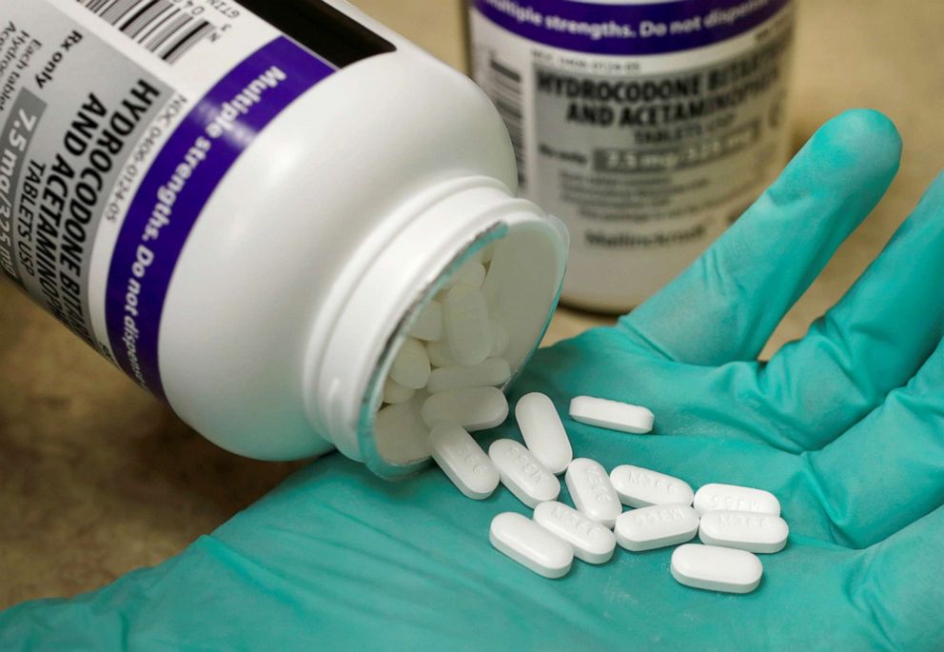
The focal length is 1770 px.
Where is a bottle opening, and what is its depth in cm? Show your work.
Pixel: (462, 341)
Edge pixels: (369, 464), (552, 223)
Apparent size = sqrt((552 - 369)^2 + (464 - 223)^2) = 303 px
True size ≈ 5.0 cm
Depth = focal length * true size / apparent size = 1770 * 5.0 / 303 = 29.2 cm
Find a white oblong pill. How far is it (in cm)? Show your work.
Pixel: (717, 568)
Edge pixels: (672, 562), (762, 575)
Apparent size = sqrt((762 - 672)^2 + (575 - 562)^2) = 91 px
True size ≈ 1.5 cm
Depth = focal length * true size / apparent size = 1770 * 1.5 / 91 = 29.2 cm
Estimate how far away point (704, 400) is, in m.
0.311
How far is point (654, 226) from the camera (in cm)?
35.5
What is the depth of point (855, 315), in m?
0.299
